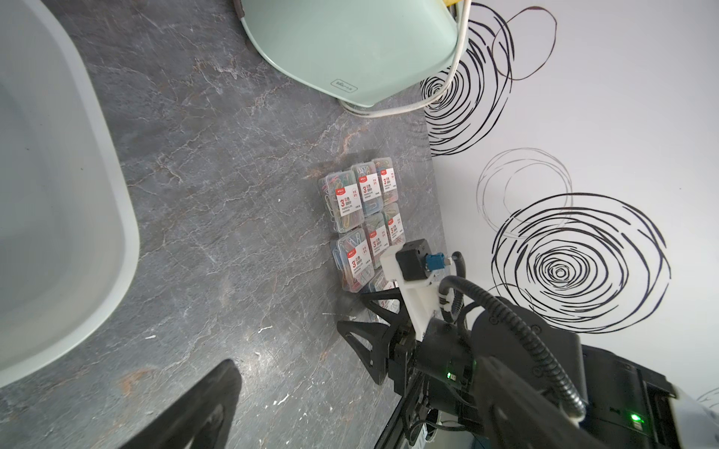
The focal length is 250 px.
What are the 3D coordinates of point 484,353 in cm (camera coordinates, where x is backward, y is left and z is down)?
(-18.4, -9.3, 8.6)

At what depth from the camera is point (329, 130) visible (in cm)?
34.2

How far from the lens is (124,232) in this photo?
121mm

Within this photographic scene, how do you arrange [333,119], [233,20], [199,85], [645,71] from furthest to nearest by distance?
[645,71] > [333,119] > [233,20] > [199,85]

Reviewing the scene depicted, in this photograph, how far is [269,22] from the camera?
0.221m

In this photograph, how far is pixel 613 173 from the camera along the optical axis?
50.1 centimetres

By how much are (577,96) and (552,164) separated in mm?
128

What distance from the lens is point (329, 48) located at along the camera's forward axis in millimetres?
240

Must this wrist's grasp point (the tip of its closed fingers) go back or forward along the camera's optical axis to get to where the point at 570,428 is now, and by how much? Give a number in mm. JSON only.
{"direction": "back", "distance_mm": 35}

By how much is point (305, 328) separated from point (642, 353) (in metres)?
0.739

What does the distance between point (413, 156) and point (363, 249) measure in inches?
11.57

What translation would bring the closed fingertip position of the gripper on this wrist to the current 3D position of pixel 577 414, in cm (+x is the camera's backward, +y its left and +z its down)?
(-5.5, -13.3, 5.5)

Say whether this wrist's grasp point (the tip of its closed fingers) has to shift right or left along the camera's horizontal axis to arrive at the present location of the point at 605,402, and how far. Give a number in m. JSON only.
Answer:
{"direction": "right", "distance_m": 0.193}

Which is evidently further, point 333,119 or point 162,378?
point 333,119

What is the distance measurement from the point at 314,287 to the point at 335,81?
22.7 cm

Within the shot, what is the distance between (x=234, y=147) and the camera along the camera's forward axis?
236mm

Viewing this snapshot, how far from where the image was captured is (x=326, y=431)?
0.977ft

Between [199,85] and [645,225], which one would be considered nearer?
[199,85]

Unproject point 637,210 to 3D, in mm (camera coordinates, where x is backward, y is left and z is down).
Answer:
(-495, -556, -32)

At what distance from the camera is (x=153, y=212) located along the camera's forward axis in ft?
0.604

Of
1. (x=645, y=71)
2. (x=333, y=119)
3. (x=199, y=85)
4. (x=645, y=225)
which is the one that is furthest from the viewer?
(x=645, y=225)

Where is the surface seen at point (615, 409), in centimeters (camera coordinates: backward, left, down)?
(-19.0, -19.7, 12.9)

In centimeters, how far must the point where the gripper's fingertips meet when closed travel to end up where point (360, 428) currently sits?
32.6

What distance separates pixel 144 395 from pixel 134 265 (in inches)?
4.29

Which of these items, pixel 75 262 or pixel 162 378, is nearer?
pixel 75 262

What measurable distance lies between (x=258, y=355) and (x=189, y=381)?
0.058m

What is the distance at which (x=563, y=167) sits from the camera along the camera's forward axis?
544 millimetres
